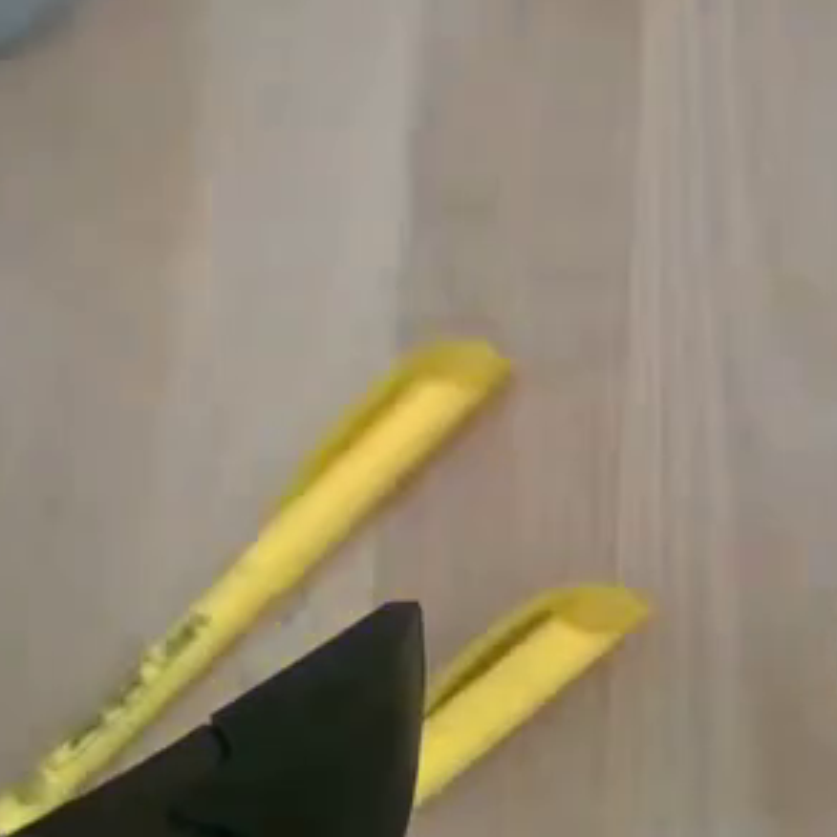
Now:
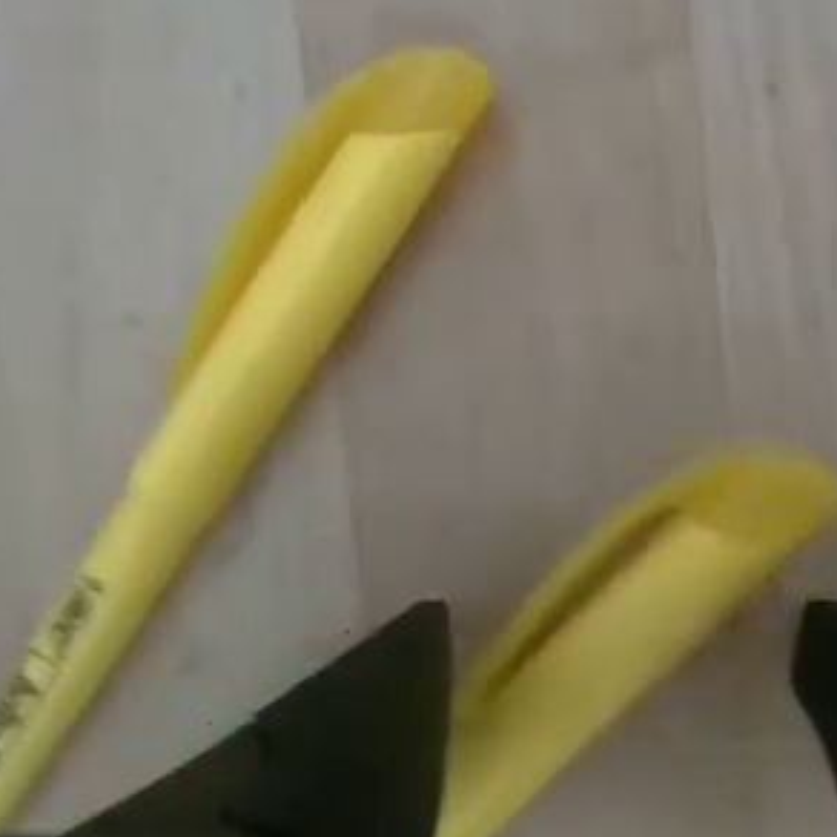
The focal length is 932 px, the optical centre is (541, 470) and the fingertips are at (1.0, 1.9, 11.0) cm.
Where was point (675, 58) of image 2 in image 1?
[616, 373]
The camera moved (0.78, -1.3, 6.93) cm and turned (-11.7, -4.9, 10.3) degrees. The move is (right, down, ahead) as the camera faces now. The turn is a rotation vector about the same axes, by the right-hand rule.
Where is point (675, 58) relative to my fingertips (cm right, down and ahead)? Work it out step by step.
In image 1: (616, 373)
Lens distortion: small
With the camera's turn undone = (616, 373) rotated by (11.7, 4.9, -10.3) degrees = (665, 152)
Parallax in y = 152 - 58 = 94 px
Pixels from centre = 152 - 470 = -318 px
Depth = (focal length · move down - pixels from centre · move ahead) / parallax = (932 · (-1.3) - (-318) · 6.93) / 94 = (-1211.6 - (-2203.74)) / 94 = 992.14 / 94 = 10.6 cm
Right of the camera = (x - centre x) · depth / focal length = (675 - 541) · 10.6 / 932 = 1.5 cm
Down from the camera = (y - centre y) · depth / focal length = (58 - 470) · 10.6 / 932 = -4.7 cm
Offset = (right, down, depth) - fingertips = (1.5, -4.7, 10.6) - (1.0, 1.9, 11.0) = (0.5, -6.6, -0.4) cm
Between the fingers? no
